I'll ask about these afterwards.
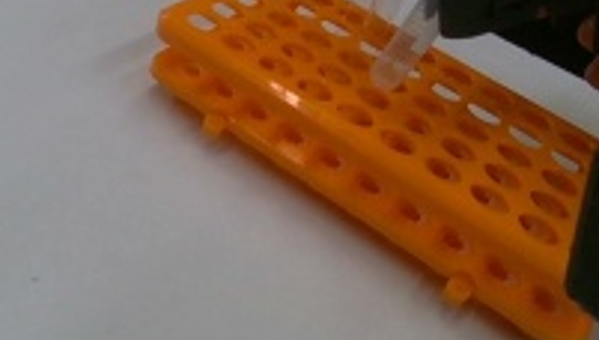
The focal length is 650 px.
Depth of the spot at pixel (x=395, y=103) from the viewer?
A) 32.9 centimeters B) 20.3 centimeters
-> A
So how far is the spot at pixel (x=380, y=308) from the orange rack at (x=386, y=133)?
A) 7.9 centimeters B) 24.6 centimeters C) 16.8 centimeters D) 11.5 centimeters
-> A
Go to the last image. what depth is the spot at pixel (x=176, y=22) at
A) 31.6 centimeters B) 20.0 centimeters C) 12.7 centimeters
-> A
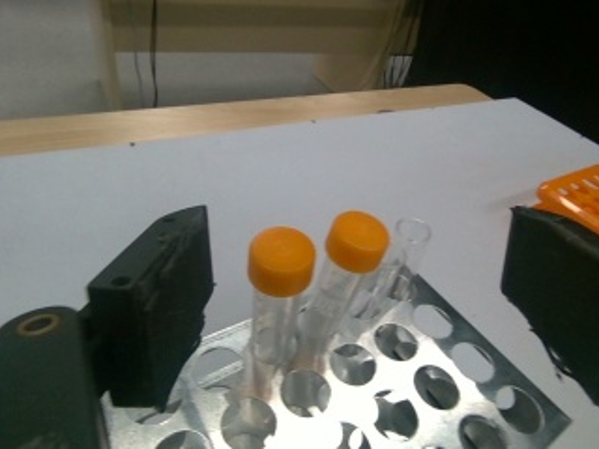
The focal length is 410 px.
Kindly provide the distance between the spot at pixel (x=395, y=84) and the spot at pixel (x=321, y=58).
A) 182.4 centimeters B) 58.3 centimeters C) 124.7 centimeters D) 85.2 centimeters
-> B
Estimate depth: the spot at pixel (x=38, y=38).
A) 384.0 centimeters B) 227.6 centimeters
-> B
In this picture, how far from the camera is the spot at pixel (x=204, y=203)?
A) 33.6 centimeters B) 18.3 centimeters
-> A
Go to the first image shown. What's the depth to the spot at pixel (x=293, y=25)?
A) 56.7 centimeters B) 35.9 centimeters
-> B
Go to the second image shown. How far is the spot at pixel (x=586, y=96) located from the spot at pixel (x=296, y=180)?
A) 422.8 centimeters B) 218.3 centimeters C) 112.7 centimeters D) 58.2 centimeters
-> C
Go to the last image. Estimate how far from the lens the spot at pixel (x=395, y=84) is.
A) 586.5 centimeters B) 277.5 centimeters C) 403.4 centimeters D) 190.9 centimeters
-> D
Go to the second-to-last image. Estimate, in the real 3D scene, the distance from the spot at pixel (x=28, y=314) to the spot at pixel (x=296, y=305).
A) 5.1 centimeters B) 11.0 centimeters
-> B
